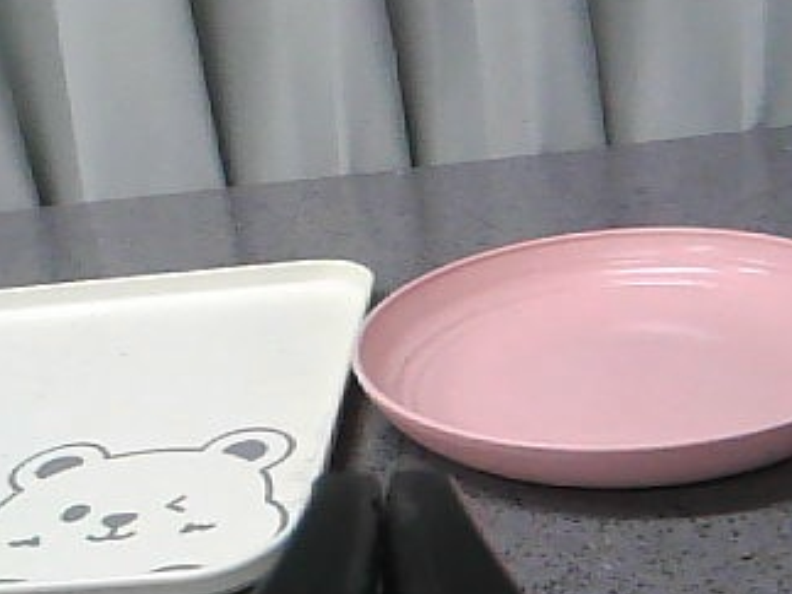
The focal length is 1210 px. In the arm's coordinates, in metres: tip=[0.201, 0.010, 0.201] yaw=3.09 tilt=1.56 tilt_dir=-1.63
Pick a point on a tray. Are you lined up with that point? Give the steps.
Tray: at (87, 443)
Going straight down, the gripper lands: below the image
Error right in the image ≈ -0.130 m
Error up in the image ≈ 0.306 m
Image right, in the arm's axes = (cos(yaw), sin(yaw)) = (cos(3.09), sin(3.09)) = (-0.999, 0.052)
Image up, in the arm's axes = (-sin(yaw), cos(yaw)) = (-0.052, -0.999)
Move = error right * image right + error up * image up = -0.130 * (-0.999, 0.052) + 0.306 * (-0.052, -0.999) = (0.114, -0.312) m
Target = tip + move = (0.201, 0.010) + (0.114, -0.312) = (0.315, -0.302) m
Distance to move = sqrt(0.114^2 + (-0.312)^2) = 0.332 m
Lined up (within 0.02 m)? 0.332 >= 0.02, so no
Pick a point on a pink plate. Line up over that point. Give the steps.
Pink plate: at (633, 357)
Going straight down, the gripper lands: below the image
Error right in the image ≈ 0.081 m
Error up in the image ≈ 0.317 m
Image right, in the arm's axes = (cos(yaw), sin(yaw)) = (cos(3.09), sin(3.09)) = (-0.999, 0.052)
Image up, in the arm's axes = (-sin(yaw), cos(yaw)) = (-0.052, -0.999)
Move = error right * image right + error up * image up = 0.081 * (-0.999, 0.052) + 0.317 * (-0.052, -0.999) = (-0.097, -0.312) m
Target = tip + move = (0.201, 0.010) + (-0.097, -0.312) = (0.104, -0.302) m
Distance to move = sqrt((-0.097)^2 + (-0.312)^2) = 0.327 m
Lined up before the move (within 0.02 m)? 0.327 >= 0.02, so no
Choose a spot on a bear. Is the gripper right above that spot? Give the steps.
Bear: at (94, 511)
Going straight down, the gripper lands: below the image
Error right in the image ≈ -0.115 m
Error up in the image ≈ 0.251 m
Image right, in the arm's axes = (cos(yaw), sin(yaw)) = (cos(3.09), sin(3.09)) = (-0.999, 0.052)
Image up, in the arm's axes = (-sin(yaw), cos(yaw)) = (-0.052, -0.999)
Move = error right * image right + error up * image up = -0.115 * (-0.999, 0.052) + 0.251 * (-0.052, -0.999) = (0.102, -0.257) m
Target = tip + move = (0.201, 0.010) + (0.102, -0.257) = (0.303, -0.247) m
Distance to move = sqrt(0.102^2 + (-0.257)^2) = 0.277 m
Lined up (within 0.02 m)? 0.277 >= 0.02, so no
